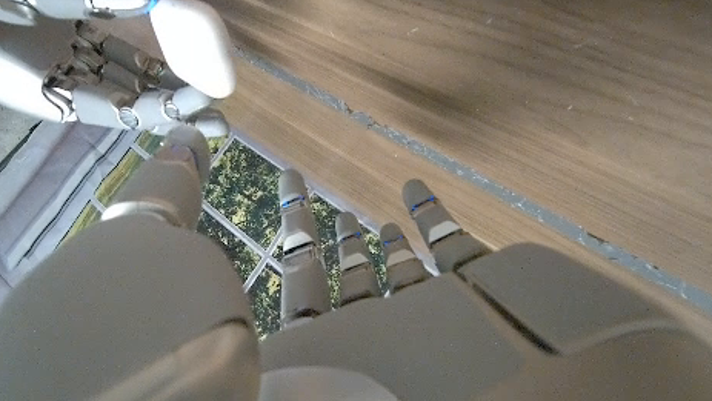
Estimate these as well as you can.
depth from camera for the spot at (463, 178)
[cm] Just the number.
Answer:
27.8
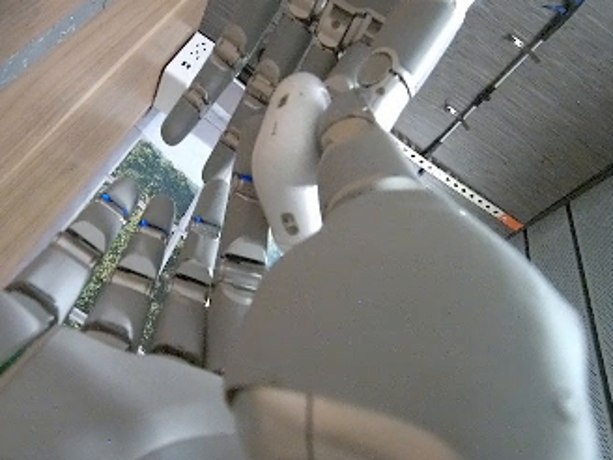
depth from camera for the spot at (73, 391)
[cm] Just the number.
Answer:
5.8
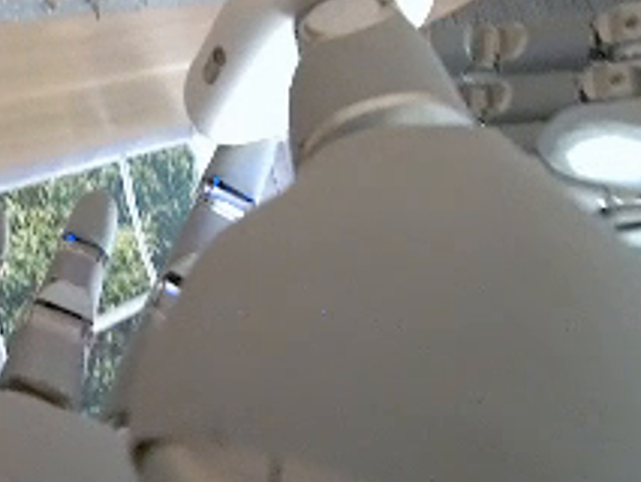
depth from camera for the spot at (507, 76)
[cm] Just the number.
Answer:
30.8
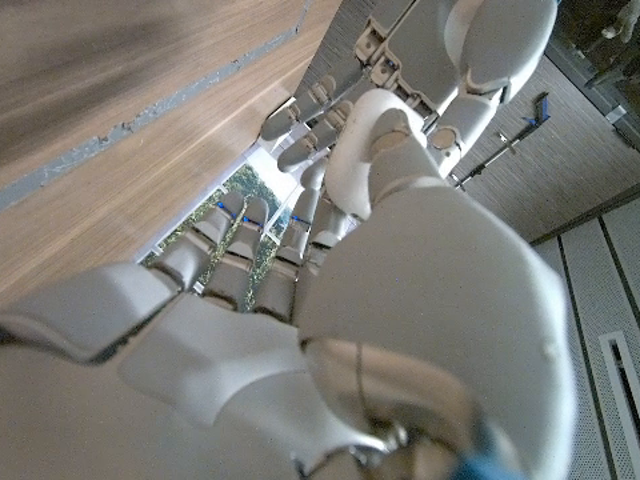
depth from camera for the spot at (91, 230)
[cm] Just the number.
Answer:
28.9
